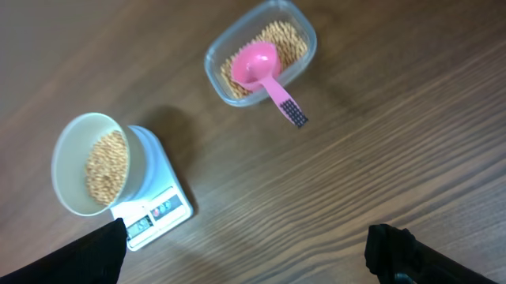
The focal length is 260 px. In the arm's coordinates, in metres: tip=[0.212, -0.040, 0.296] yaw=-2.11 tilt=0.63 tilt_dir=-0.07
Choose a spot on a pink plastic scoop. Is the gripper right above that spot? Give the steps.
Pink plastic scoop: at (255, 64)
Spot straight below the gripper: (316, 190)
Offset right in the image: about -0.082 m
Offset up in the image: about 0.191 m
Image right, in the arm's axes = (cos(yaw), sin(yaw)) = (cos(-2.11), sin(-2.11)) = (-0.513, -0.858)
Image up, in the arm's axes = (-sin(yaw), cos(yaw)) = (0.858, -0.513)
Move = offset right * image right + offset up * image up = -0.082 * (-0.513, -0.858) + 0.191 * (0.858, -0.513) = (0.206, -0.028) m
Goal = tip + move = (0.212, -0.040) + (0.206, -0.028) = (0.418, -0.068) m
Distance to move = sqrt(0.206^2 + (-0.028)^2) = 0.208 m
Lined up (within 0.02 m)? 0.208 >= 0.02, so no
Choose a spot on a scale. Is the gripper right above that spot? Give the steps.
Scale: at (156, 209)
Spot straight below the gripper: (316, 190)
Offset right in the image: about -0.276 m
Offset up in the image: about -0.041 m
Image right, in the arm's axes = (cos(yaw), sin(yaw)) = (cos(-2.11), sin(-2.11)) = (-0.513, -0.858)
Image up, in the arm's axes = (-sin(yaw), cos(yaw)) = (0.858, -0.513)
Move = offset right * image right + offset up * image up = -0.276 * (-0.513, -0.858) + (-0.041) * (0.858, -0.513) = (0.106, 0.258) m
Goal = tip + move = (0.212, -0.040) + (0.106, 0.258) = (0.318, 0.218) m
Distance to move = sqrt(0.106^2 + 0.258^2) = 0.279 m
Lined up (within 0.02 m)? 0.279 >= 0.02, so no
